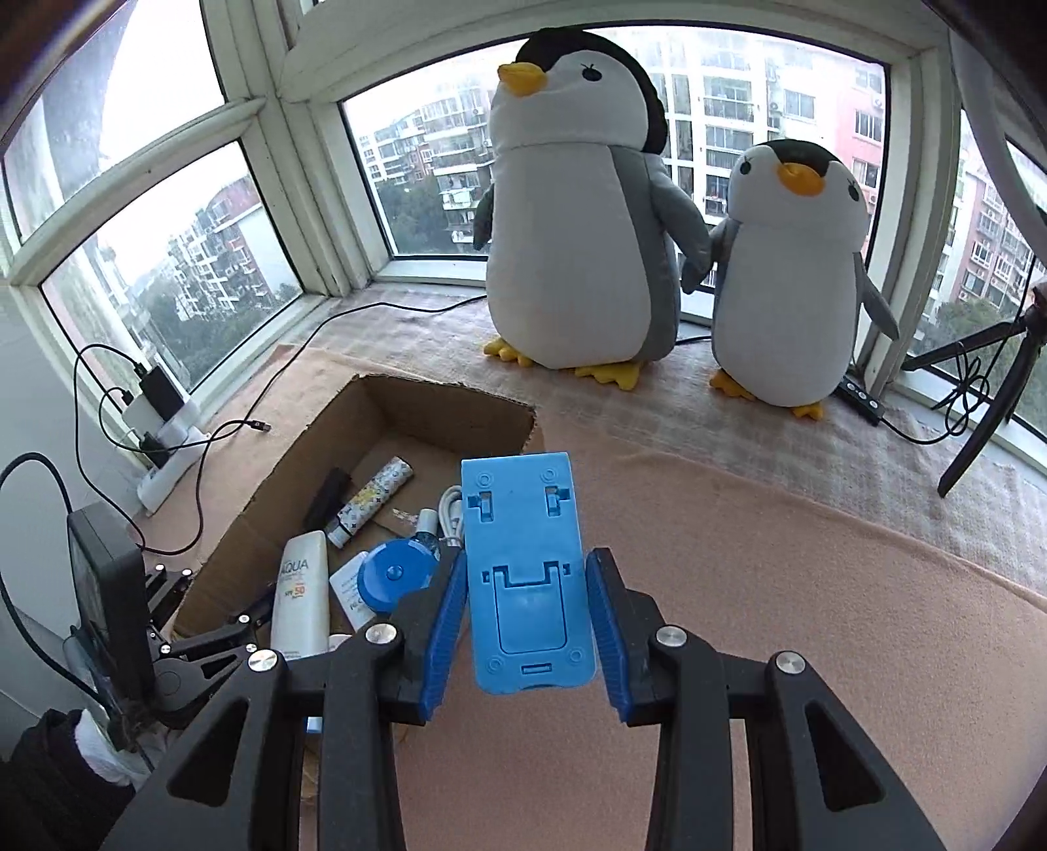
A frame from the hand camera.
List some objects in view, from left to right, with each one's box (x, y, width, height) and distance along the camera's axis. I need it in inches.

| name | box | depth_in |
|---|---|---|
| brown cardboard box | [175, 374, 366, 262] | 12.7 |
| white sunscreen bottle | [270, 530, 60, 131] | 7.9 |
| white patterned tube | [325, 456, 88, 93] | 10.8 |
| blue round container | [357, 539, 81, 74] | 8.5 |
| penguin plush toy | [474, 27, 237, 363] | 9.8 |
| penguin plush toy | [710, 139, 189, 281] | 8.3 |

